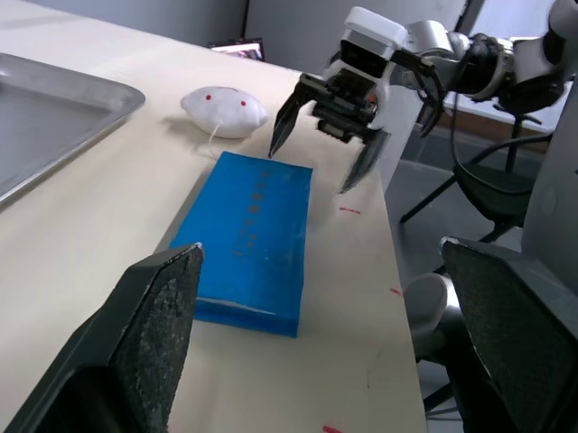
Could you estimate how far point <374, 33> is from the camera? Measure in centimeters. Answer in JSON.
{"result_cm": 27.1}

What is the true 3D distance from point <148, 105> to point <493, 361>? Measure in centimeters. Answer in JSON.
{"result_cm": 42.6}

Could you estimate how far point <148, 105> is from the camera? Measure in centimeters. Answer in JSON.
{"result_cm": 41.2}

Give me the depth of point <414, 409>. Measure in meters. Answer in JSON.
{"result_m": 0.177}

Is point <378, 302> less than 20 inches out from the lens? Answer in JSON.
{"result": true}

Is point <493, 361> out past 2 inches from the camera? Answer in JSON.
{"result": true}

